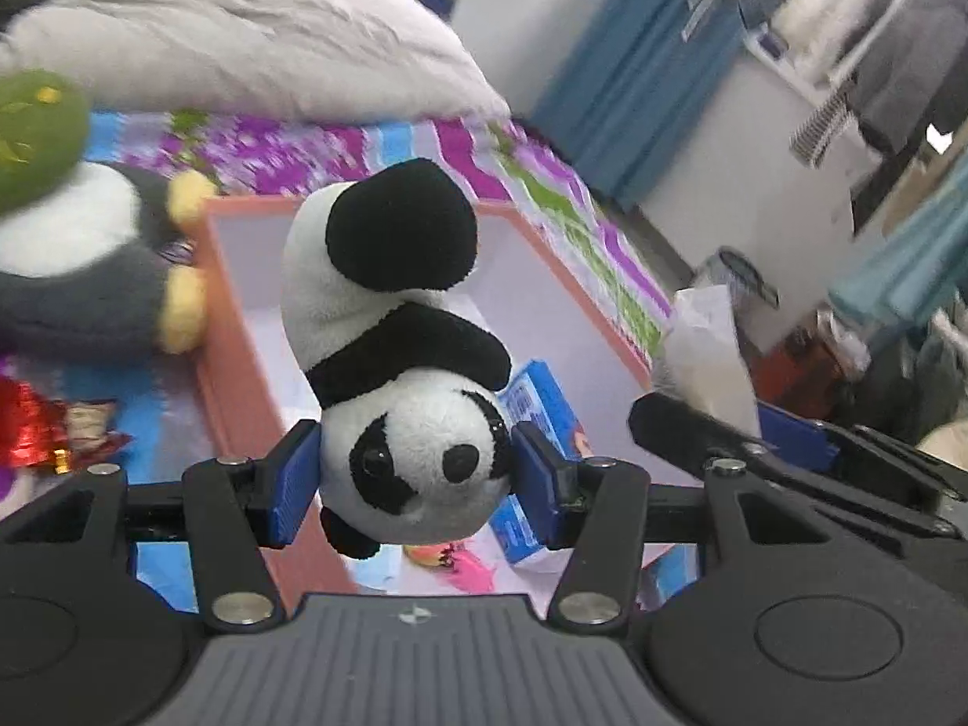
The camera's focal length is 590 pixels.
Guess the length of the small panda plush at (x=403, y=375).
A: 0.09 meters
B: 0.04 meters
A
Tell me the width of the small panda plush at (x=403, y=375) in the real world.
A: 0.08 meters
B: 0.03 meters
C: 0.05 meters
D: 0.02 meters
C
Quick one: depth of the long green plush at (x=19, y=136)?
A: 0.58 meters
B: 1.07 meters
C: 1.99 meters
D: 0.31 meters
D
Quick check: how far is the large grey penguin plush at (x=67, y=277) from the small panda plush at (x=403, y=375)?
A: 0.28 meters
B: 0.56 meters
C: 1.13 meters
A
